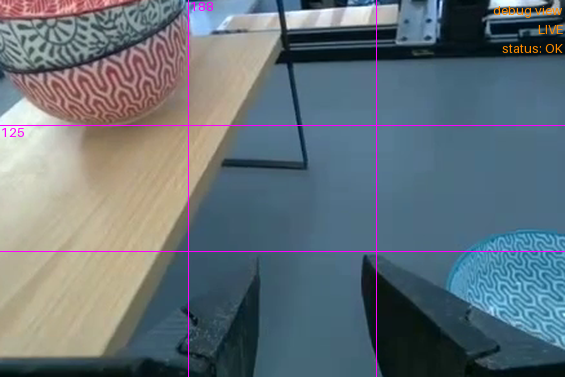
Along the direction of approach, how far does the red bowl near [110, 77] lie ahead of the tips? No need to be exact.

139 mm.

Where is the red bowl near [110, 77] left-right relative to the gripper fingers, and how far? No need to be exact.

Left by 99 mm.

